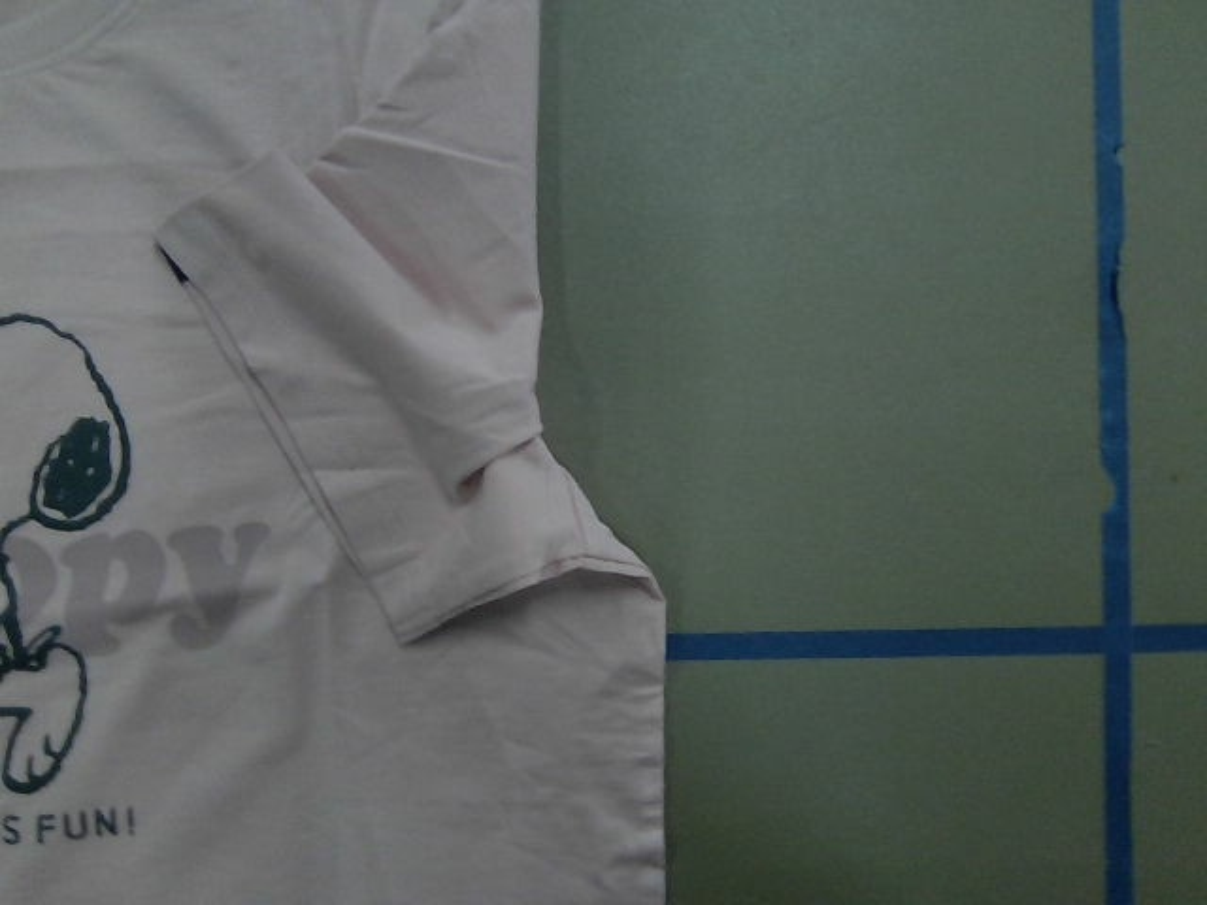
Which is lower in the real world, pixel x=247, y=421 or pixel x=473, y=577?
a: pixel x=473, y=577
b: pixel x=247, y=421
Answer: b
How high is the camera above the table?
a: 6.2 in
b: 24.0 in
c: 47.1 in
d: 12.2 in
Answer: d
